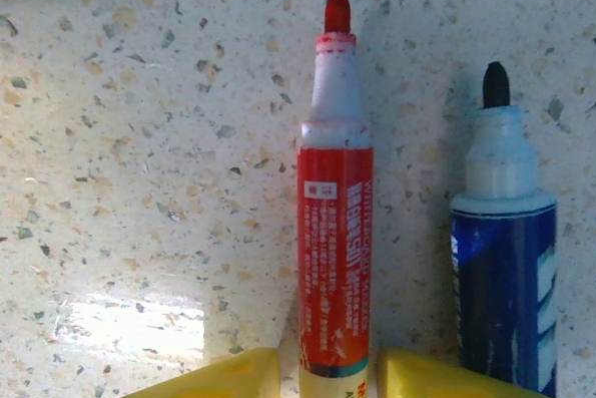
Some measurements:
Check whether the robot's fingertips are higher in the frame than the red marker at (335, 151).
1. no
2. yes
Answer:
1
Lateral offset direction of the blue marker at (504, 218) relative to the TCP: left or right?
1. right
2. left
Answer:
1
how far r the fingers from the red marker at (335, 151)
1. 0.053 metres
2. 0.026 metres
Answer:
1
